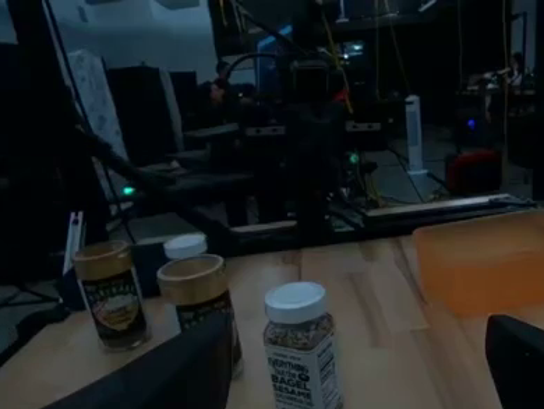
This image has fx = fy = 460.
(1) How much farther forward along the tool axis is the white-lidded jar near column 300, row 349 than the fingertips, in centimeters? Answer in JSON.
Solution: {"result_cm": 18.1}
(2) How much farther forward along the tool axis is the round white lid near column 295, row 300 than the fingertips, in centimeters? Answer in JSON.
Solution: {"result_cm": 19.5}
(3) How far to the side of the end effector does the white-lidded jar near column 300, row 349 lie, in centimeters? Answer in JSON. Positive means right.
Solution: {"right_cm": -2.9}
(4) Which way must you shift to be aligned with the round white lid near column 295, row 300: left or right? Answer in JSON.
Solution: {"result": "left"}
